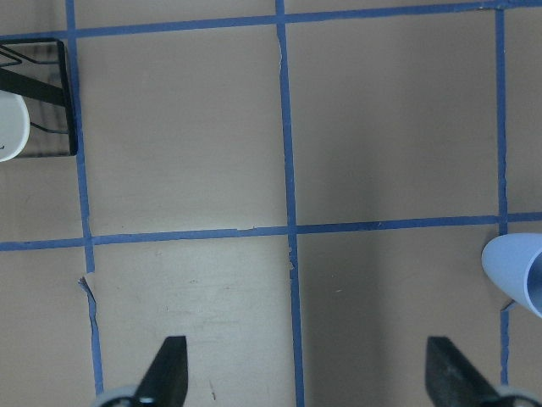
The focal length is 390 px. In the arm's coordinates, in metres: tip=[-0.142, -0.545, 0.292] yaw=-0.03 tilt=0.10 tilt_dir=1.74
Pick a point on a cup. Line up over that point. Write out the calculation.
Cup: at (512, 256)
Where the gripper would land: (291, 250)
Offset right in the image ~ 0.212 m
Offset up in the image ~ -0.001 m
Image right, in the arm's axes = (cos(yaw), sin(yaw)) = (cos(-0.03), sin(-0.03)) = (1.000, -0.030)
Image up, in the arm's axes = (-sin(yaw), cos(yaw)) = (0.030, 1.000)
Move = offset right * image right + offset up * image up = 0.212 * (1.000, -0.030) + (-0.001) * (0.030, 1.000) = (0.212, -0.007) m
Goal = tip + move = (-0.142, -0.545) + (0.212, -0.007) = (0.070, -0.552) m
Length of the move = sqrt(0.212**2 + (-0.007)**2) = 0.212 m
Lined up before the move (within 0.02 m)? 0.212 >= 0.02, so no
